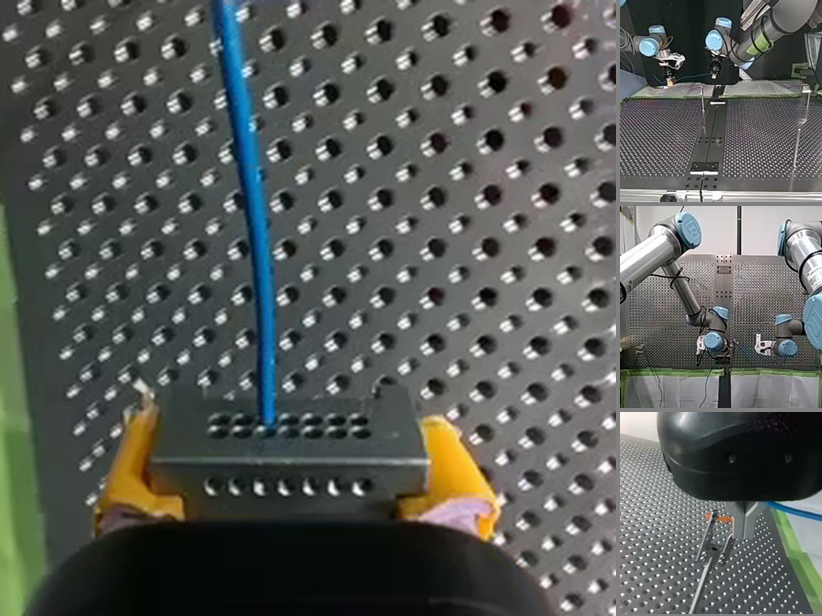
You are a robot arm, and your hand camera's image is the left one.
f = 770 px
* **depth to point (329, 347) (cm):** 33
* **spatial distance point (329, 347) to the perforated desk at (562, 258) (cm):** 10
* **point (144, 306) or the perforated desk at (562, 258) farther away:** point (144, 306)
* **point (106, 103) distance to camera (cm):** 32
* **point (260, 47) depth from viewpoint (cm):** 30
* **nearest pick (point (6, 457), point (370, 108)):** point (370, 108)
